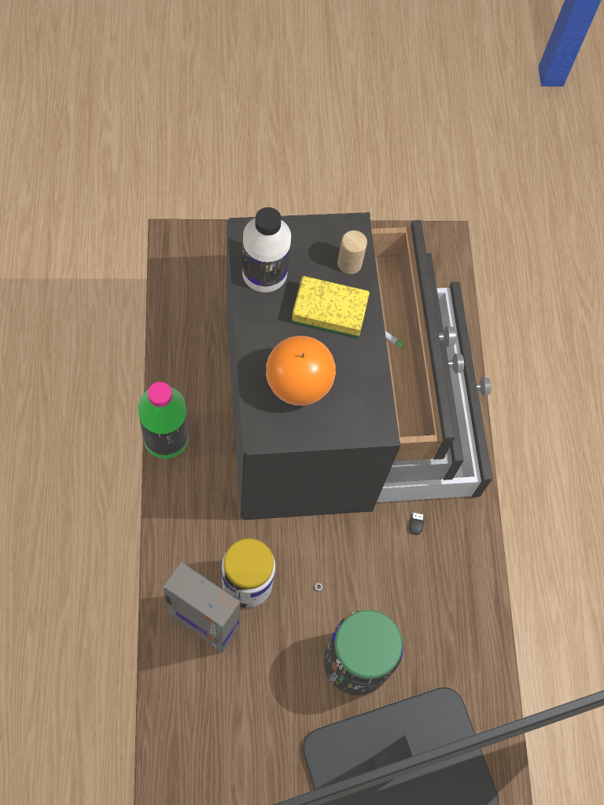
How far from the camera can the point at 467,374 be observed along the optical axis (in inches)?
59.10

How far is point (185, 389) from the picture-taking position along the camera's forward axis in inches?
61.20

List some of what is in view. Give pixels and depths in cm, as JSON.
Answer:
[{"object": "bottle", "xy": [266, 251], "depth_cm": 124.5}, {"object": "sponge", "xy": [330, 306], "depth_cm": 129.6}]

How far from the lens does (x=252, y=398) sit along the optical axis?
4.169 feet

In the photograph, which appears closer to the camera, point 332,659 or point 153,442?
point 332,659

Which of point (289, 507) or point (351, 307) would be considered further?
point (289, 507)

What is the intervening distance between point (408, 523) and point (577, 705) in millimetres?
536

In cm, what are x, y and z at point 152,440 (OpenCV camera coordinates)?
(-20.2, 5.2, 145.3)

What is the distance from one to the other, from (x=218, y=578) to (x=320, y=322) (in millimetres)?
394

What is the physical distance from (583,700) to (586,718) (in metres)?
1.17

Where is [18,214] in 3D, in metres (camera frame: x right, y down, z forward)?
(-0.642, -0.426, 2.421)

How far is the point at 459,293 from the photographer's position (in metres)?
1.55

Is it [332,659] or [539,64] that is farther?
[539,64]

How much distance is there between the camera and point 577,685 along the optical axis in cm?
209.0

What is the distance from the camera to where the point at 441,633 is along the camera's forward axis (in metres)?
1.44

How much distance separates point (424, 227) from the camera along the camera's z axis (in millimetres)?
1690

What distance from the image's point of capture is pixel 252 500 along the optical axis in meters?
1.40

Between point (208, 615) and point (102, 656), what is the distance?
874 mm
